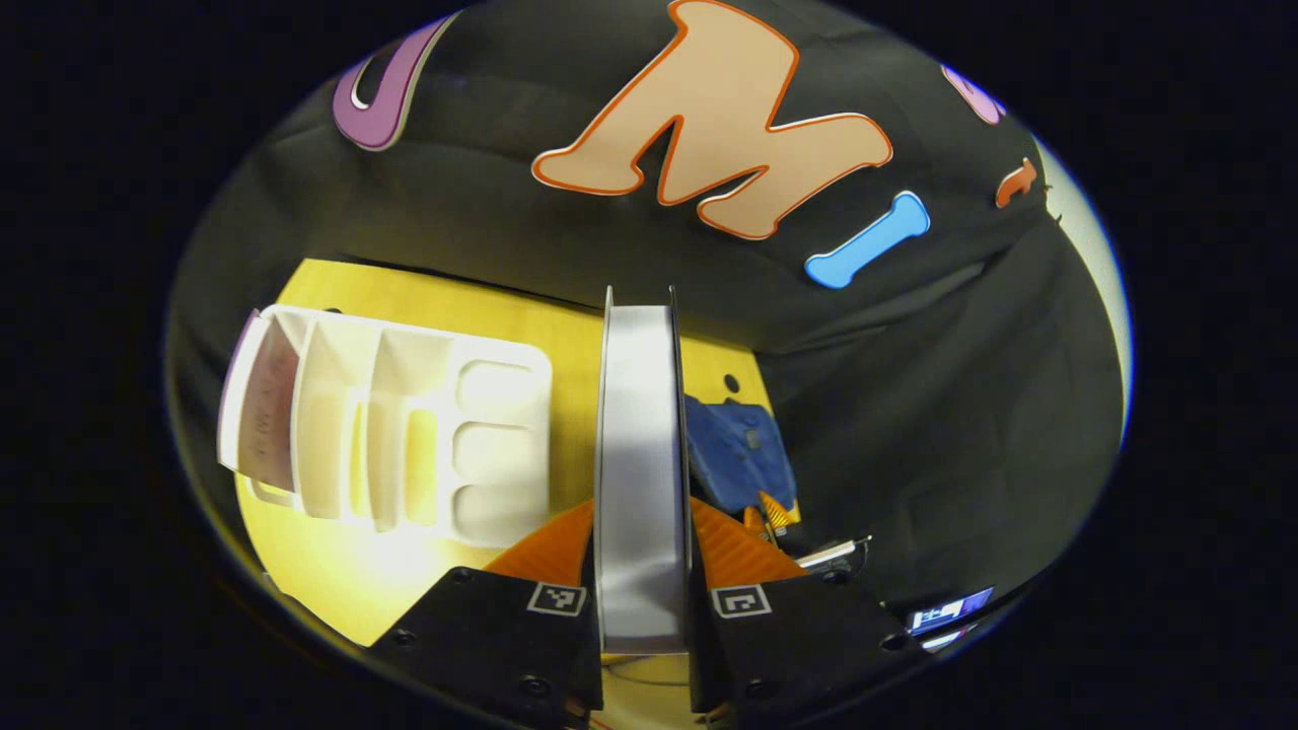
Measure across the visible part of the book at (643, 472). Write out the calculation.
Real size ≈ 2.9 cm
Edge pixels: (595, 472), (686, 472)
Size in the image = 686 - 595 = 91 px
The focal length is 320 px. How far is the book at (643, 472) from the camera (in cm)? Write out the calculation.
Distance from the camera = focal length * real size / size in the image = 320 * 2.9 / 91 = 10.2 cm
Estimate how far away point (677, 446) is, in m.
0.105
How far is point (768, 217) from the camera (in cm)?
34.4
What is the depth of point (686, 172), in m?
0.278
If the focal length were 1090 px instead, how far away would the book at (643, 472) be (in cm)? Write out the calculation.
Distance from the camera = focal length * real size / size in the image = 1090 * 2.9 / 91 = 34.7 cm
